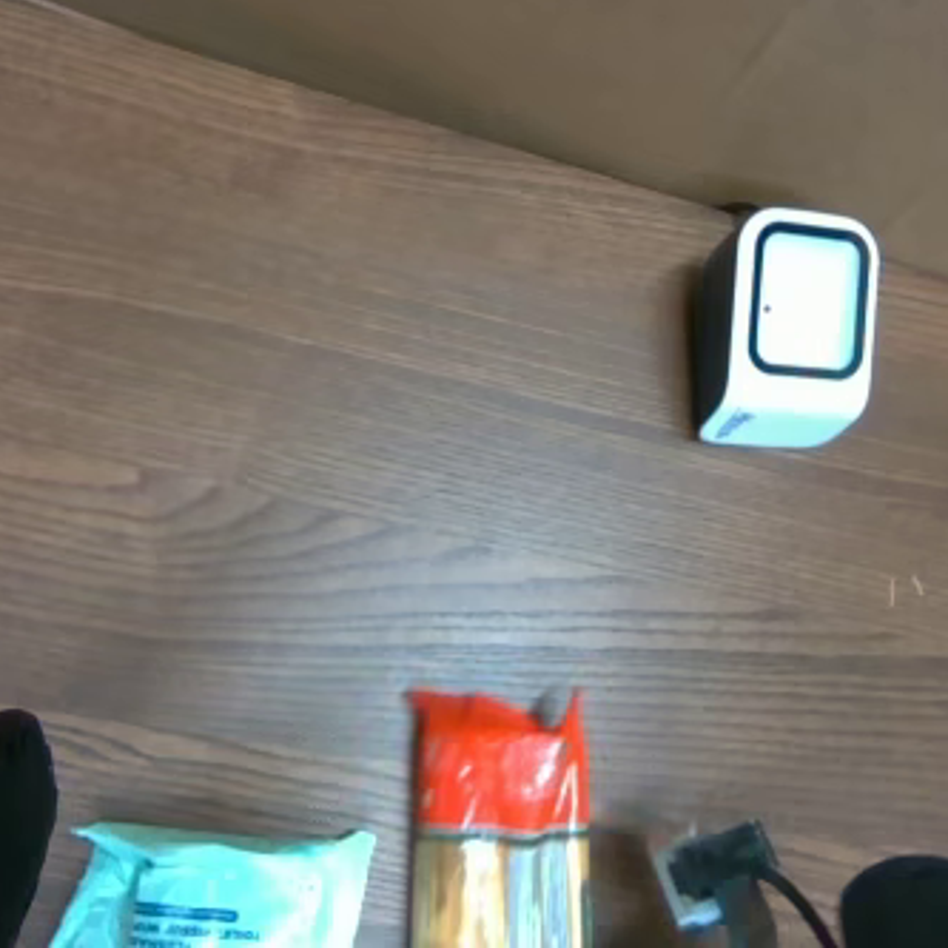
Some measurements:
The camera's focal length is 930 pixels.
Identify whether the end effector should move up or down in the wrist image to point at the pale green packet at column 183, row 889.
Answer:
down
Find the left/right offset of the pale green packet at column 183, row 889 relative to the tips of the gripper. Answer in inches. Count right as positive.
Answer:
-6.0
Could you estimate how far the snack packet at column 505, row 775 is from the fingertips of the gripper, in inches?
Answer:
15.9
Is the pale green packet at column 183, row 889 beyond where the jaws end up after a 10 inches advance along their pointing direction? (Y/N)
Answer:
N
